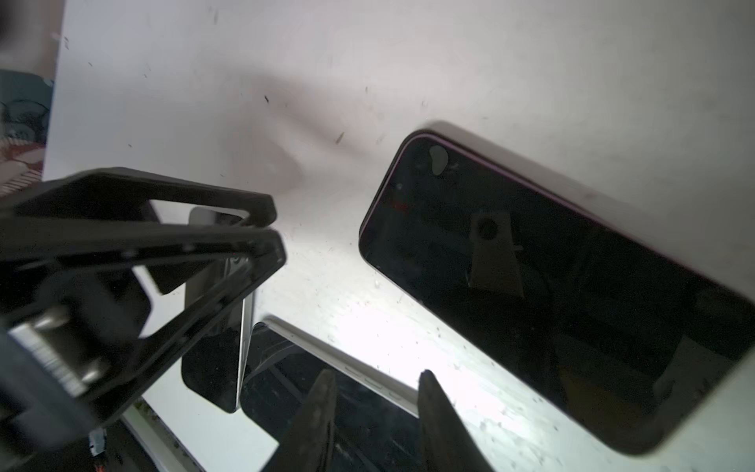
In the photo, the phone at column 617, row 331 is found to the right of the gripper.
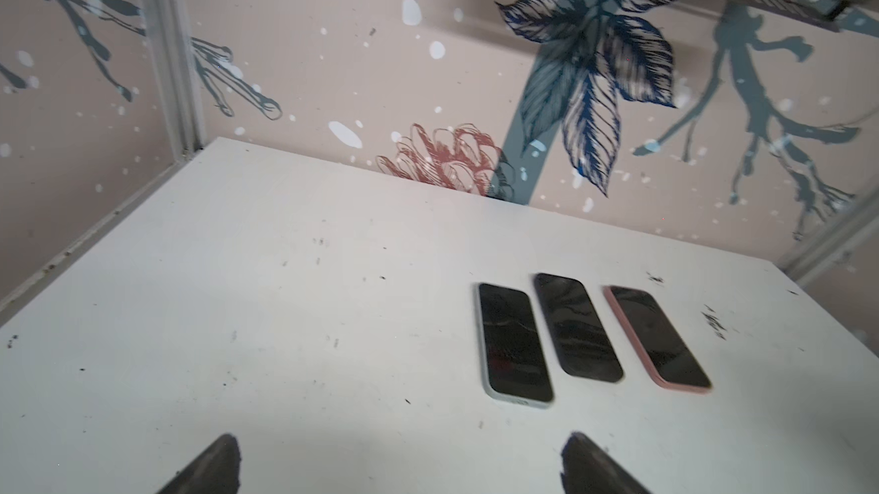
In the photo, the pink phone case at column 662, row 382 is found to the right of the gripper.
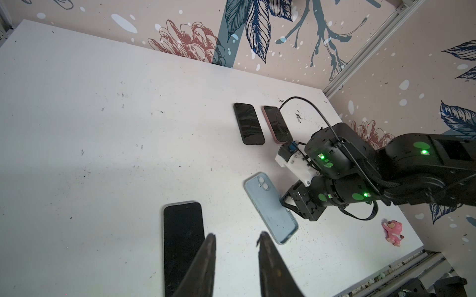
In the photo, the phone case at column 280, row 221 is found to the right of the gripper.
